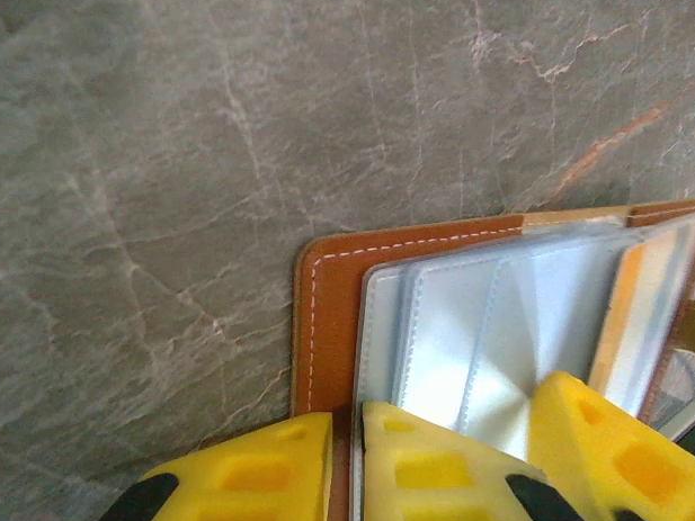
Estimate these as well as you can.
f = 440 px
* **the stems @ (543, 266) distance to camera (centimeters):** stems not found
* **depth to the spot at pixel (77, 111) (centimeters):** 5.2
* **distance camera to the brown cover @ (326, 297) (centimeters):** 8.0
